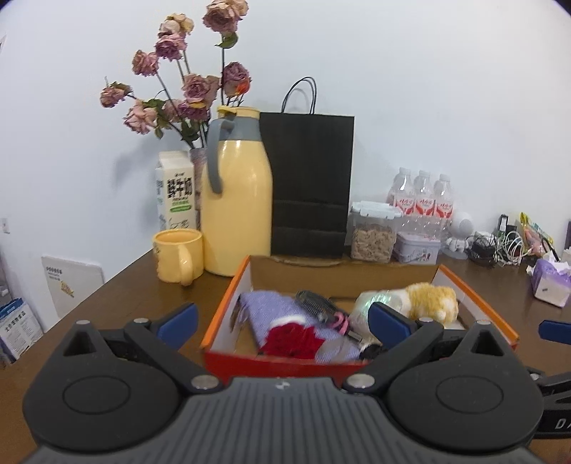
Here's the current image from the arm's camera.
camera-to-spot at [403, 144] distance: 641 mm
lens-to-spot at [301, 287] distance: 425 mm
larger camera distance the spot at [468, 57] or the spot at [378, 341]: the spot at [468, 57]
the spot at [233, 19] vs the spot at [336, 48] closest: the spot at [233, 19]
